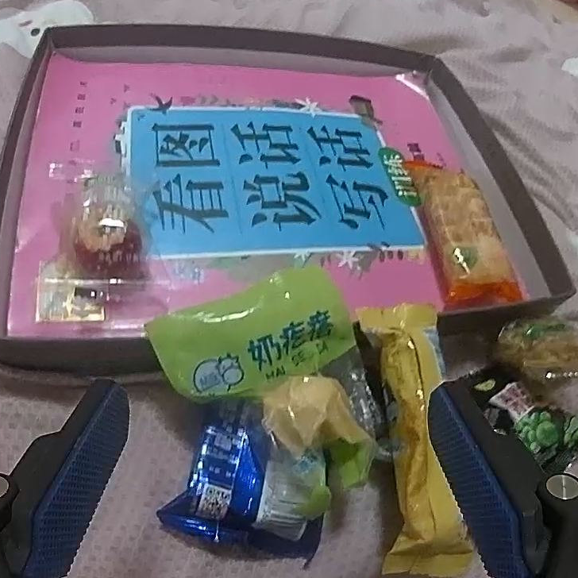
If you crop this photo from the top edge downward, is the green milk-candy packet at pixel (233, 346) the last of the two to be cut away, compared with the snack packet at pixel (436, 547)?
No.

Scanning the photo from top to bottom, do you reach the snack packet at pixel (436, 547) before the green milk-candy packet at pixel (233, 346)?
No.

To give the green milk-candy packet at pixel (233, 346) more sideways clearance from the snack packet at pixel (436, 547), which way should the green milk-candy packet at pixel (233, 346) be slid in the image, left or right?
Left.

